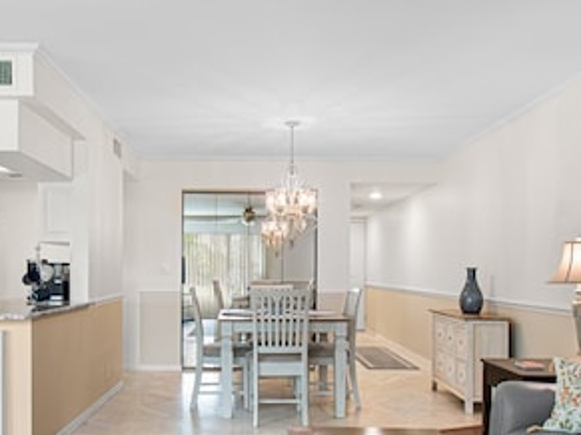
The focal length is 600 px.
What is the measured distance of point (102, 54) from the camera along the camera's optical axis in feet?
12.2

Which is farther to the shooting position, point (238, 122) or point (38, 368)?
point (238, 122)

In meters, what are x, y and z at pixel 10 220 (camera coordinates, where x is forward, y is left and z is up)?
(5.86, 2.80, -0.04)

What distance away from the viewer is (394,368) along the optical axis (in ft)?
22.9

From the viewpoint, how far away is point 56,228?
4.80 meters

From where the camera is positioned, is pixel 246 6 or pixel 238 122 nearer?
pixel 246 6

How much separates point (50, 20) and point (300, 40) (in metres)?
1.35

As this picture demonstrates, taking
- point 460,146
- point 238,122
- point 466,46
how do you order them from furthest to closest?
point 460,146 > point 238,122 > point 466,46

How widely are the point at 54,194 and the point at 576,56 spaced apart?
12.6 ft

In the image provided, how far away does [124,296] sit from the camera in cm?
664

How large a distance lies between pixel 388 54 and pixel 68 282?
2.95 meters

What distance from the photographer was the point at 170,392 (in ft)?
17.7

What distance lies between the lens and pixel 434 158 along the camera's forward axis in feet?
23.7

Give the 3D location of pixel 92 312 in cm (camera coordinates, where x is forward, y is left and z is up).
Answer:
(463, 157, -76)

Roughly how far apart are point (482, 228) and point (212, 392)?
302 centimetres

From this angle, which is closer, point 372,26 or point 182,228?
point 372,26

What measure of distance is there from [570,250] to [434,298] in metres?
3.50

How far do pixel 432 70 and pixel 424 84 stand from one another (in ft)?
0.92

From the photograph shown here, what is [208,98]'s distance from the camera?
4638 mm

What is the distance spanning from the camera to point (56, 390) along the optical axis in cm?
375

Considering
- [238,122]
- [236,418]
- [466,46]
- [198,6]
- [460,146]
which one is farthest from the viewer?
[460,146]

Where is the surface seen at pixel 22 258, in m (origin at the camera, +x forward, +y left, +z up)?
(5.86, 2.69, -0.42)

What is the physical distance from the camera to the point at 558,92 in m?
4.59
